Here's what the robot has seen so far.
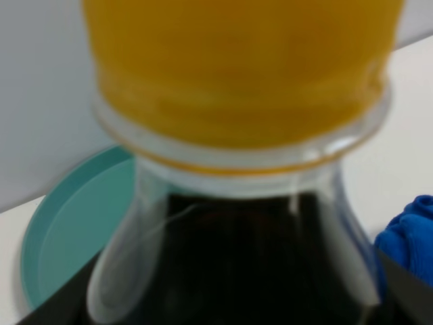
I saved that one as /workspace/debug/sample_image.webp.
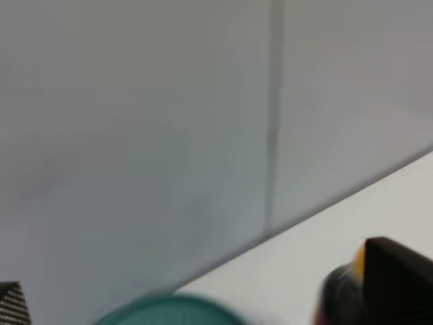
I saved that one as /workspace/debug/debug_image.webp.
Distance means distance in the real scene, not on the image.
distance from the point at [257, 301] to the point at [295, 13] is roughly 29.5 cm
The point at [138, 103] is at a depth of 29.9 cm.
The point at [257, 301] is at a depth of 44.9 cm.
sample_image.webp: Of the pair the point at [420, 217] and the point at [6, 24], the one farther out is the point at [6, 24].
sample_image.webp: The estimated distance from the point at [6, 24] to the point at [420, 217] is 26.6 cm.
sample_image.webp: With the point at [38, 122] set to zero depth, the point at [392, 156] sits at 5.5 cm.
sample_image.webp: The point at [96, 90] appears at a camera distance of 32.8 cm.
